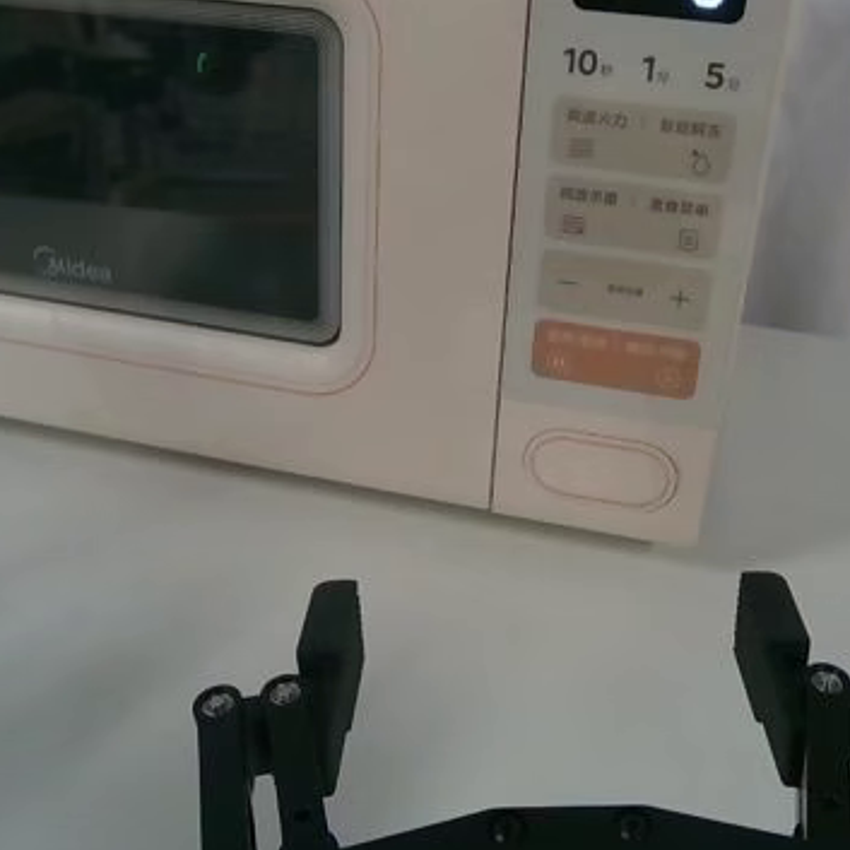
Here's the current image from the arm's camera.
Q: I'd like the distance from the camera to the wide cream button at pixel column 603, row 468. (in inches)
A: 14.0
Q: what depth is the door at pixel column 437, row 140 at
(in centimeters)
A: 32.3
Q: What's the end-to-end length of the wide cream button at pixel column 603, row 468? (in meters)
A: 0.058
